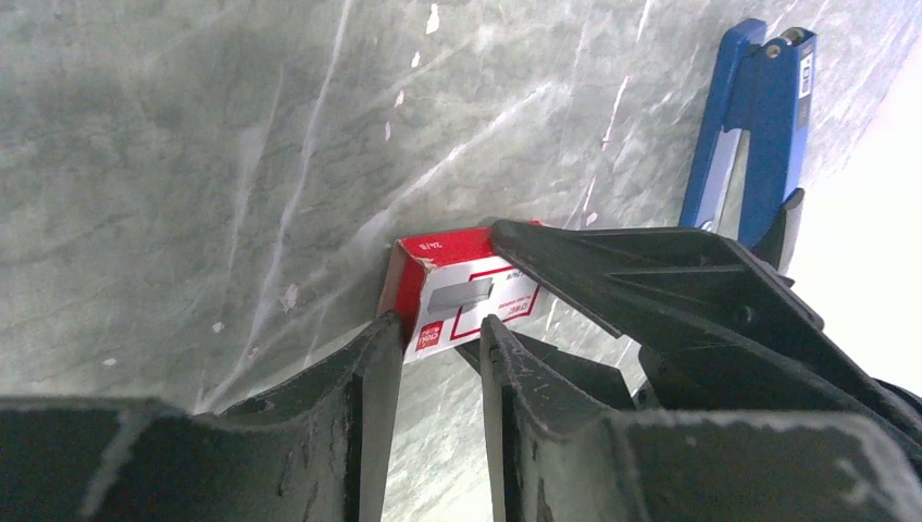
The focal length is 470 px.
Distance from the claw tips to the white label at pixel x=805, y=89 is estimated at 0.215 m.
The off-center distance of the staple box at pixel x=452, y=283 from the gripper centerline is 0.004 m to the right.
From where the picture was taken, the staple box is about 0.147 m away.
